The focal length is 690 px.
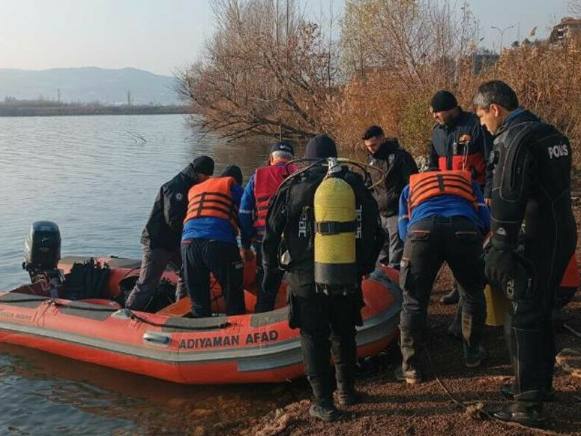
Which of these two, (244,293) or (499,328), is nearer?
(499,328)

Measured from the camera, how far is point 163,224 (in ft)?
20.8

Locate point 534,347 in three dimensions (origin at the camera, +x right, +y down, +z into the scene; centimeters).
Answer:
(126, 67, 364)

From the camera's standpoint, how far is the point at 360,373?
508 cm

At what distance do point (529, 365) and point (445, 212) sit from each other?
1100 millimetres

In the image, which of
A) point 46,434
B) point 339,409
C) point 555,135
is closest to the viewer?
point 555,135

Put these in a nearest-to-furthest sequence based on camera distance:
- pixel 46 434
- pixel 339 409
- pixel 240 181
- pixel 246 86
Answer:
pixel 339 409
pixel 46 434
pixel 240 181
pixel 246 86

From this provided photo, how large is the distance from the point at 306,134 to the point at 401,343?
20.8m

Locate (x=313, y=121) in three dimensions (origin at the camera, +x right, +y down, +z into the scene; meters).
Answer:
(0.82, -3.41, 24.50)

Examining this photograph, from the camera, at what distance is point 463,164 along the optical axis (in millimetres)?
5622

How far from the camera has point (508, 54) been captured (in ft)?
42.4

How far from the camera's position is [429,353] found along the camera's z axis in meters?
5.04

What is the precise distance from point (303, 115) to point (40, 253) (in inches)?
718

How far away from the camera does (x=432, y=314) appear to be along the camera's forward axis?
5.99 meters

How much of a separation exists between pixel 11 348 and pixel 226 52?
66.4 ft

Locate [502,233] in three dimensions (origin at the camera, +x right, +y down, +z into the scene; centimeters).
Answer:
(106, 8, 350)

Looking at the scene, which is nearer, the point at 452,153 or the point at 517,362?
the point at 517,362

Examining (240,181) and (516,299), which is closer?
(516,299)

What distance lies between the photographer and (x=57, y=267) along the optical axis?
7655 millimetres

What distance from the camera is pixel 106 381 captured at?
594 cm

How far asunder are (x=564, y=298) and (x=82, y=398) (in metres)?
3.90

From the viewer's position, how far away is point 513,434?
3.64 meters

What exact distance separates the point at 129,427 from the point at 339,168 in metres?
2.65
